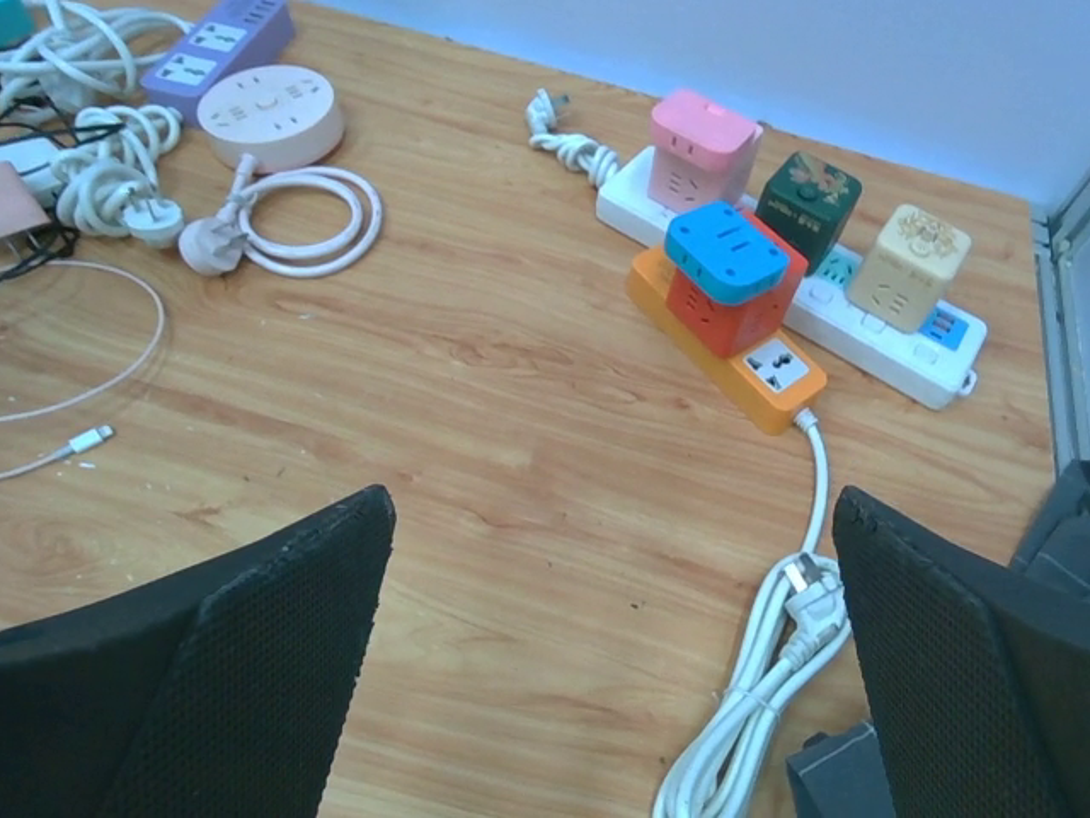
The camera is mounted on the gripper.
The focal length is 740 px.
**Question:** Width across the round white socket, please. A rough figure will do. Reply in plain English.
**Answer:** 4 inches

